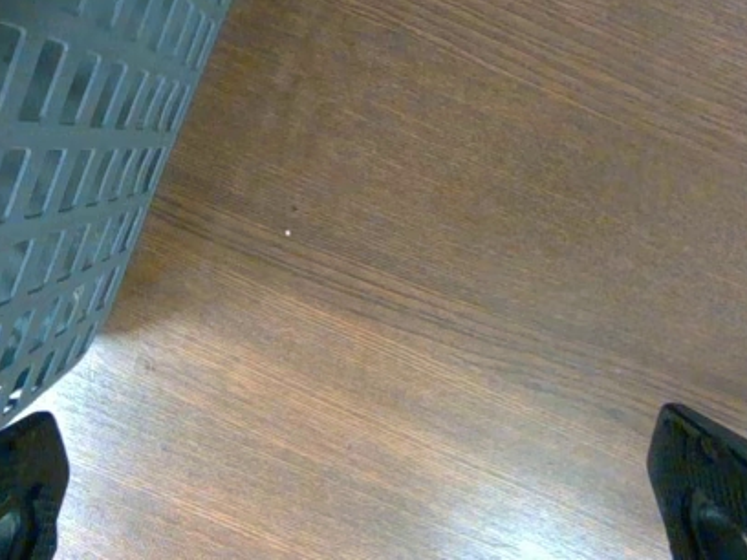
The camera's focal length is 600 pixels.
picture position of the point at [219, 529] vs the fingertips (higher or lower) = lower
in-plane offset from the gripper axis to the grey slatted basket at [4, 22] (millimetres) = 93 to the left, 54 up
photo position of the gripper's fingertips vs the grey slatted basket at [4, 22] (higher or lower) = lower
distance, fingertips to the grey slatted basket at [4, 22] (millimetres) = 140
